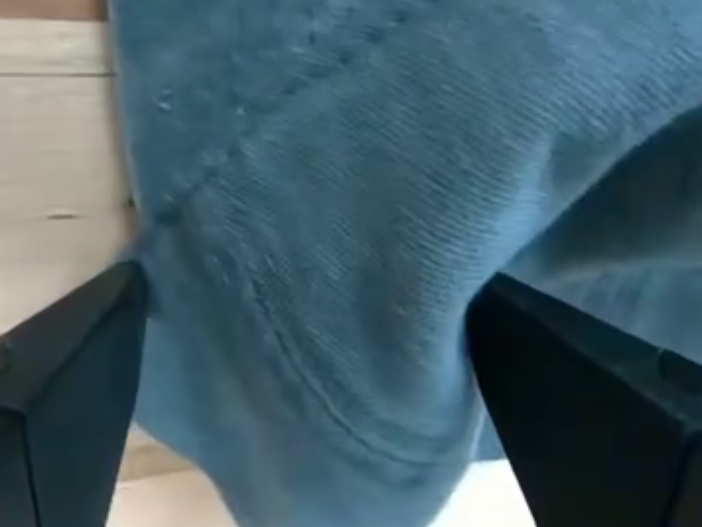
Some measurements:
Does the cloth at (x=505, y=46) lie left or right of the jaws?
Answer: right
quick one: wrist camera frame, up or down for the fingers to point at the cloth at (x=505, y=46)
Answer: up
